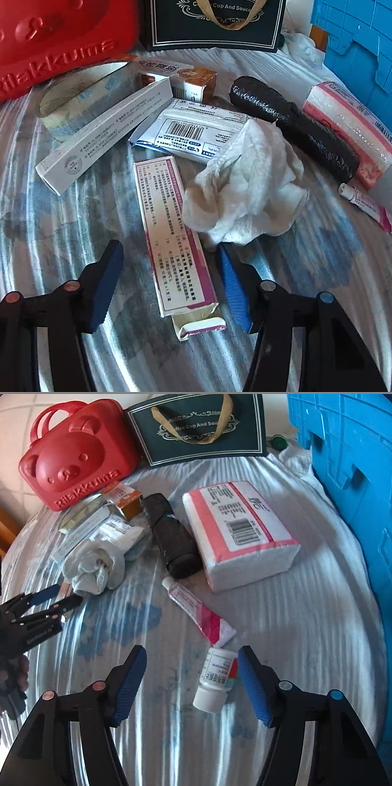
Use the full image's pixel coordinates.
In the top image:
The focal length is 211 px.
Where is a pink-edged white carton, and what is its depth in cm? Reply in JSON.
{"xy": [174, 230], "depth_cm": 11.3}
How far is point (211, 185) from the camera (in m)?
0.120
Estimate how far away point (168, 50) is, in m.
0.307
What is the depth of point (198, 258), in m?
0.105
